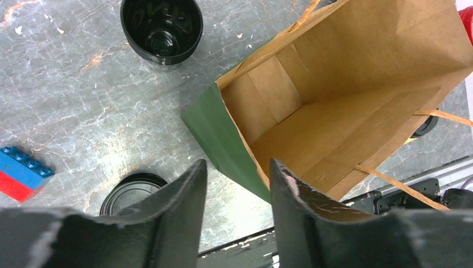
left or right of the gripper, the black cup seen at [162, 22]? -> left
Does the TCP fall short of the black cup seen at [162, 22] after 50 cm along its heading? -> no
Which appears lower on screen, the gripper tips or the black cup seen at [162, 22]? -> the gripper tips
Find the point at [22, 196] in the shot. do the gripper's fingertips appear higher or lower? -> higher
